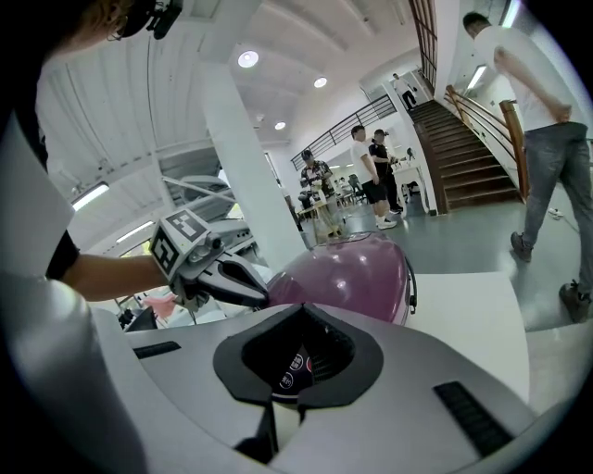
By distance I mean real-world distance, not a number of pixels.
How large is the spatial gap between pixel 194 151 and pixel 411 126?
2431 mm

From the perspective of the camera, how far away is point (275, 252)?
3.014 ft

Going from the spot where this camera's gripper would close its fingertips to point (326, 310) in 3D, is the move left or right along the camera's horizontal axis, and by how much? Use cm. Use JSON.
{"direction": "right", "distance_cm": 2.4}

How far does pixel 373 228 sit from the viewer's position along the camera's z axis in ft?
7.728

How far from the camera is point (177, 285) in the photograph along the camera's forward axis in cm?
15.0

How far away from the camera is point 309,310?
0.314 feet

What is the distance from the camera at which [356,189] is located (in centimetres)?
508.7

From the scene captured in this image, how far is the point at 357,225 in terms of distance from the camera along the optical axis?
289.9cm

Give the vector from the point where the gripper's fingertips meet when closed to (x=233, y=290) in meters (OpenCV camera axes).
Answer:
(-0.089, 0.022, 0.066)

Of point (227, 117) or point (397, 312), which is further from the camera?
point (227, 117)

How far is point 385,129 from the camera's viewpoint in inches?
158.55

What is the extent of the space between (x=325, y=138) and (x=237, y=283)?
24.628ft

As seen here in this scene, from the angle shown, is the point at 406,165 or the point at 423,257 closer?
the point at 423,257

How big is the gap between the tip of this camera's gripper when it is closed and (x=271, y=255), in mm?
853

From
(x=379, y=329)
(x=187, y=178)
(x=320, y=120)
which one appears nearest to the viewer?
(x=379, y=329)

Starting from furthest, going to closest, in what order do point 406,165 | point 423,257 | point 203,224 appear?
point 406,165 > point 423,257 > point 203,224

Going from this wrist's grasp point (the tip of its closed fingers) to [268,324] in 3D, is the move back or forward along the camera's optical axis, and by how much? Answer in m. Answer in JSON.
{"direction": "back", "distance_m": 0.030}

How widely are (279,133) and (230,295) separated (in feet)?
27.506

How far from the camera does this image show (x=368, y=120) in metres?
4.421

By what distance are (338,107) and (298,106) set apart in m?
2.207

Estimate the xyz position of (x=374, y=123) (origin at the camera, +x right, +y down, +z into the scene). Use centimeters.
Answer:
(274.5, -431.7, 418.1)

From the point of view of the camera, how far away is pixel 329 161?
642.7 centimetres

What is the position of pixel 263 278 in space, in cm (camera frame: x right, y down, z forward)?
(-38.6, 41.6, 130.1)

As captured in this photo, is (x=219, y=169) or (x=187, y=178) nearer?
(x=187, y=178)

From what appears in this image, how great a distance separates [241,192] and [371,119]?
6451 mm

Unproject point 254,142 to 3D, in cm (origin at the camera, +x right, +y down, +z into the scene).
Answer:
(-33.8, -64.5, 83.1)

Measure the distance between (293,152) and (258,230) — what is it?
8069 mm
